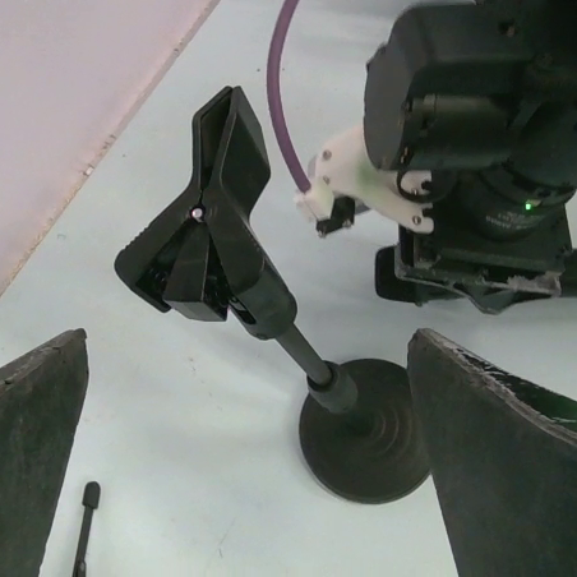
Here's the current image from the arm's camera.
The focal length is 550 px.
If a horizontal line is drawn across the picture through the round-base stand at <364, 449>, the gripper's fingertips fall above it.
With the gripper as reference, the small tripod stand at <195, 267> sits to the left.
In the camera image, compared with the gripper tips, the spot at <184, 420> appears lower.
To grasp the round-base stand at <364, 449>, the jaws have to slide right.
